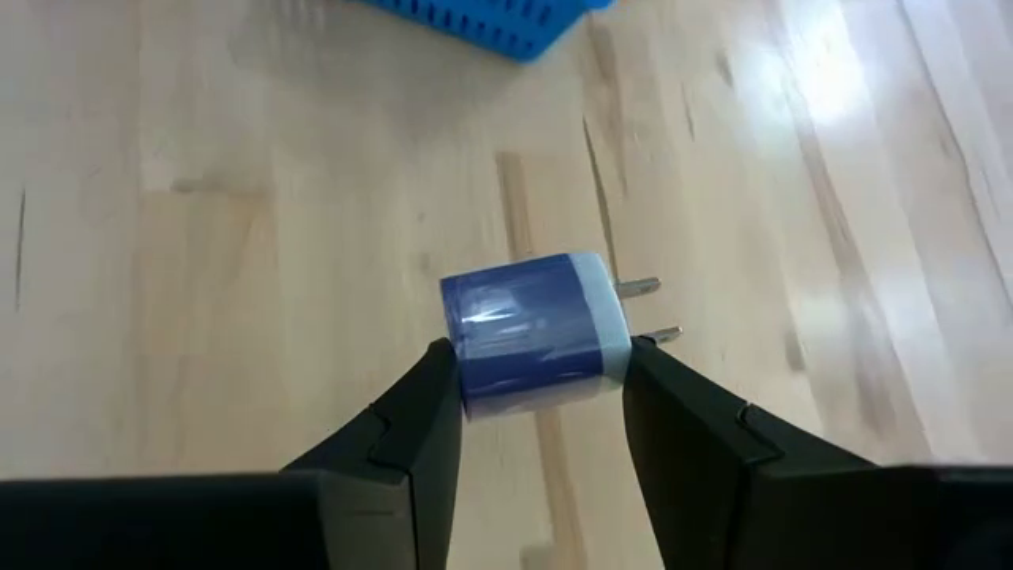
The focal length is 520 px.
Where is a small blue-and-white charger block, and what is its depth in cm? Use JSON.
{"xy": [535, 322], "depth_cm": 10.1}
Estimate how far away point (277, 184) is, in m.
0.193
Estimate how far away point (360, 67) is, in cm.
21.2
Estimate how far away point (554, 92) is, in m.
0.233
